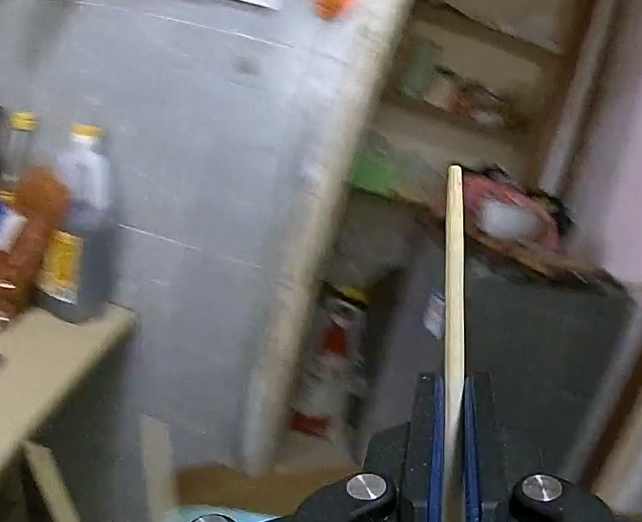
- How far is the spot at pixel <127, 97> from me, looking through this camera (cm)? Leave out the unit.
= 65.6
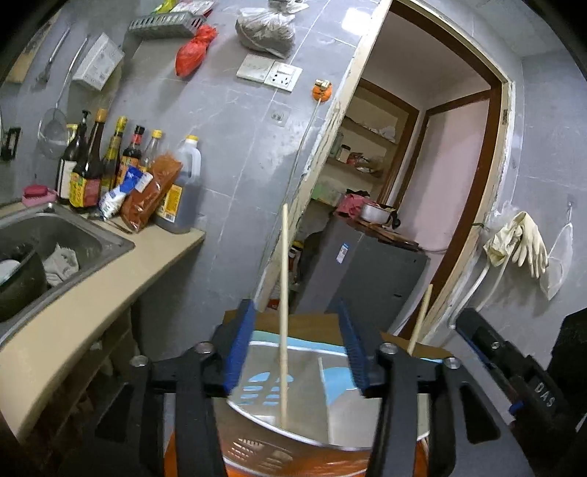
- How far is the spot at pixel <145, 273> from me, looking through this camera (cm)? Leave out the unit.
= 33.1
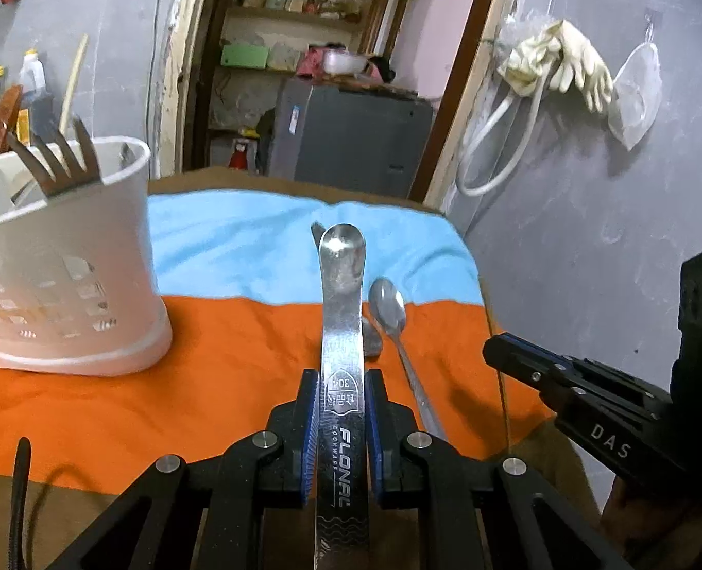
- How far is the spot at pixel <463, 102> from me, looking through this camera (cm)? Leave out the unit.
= 70.5
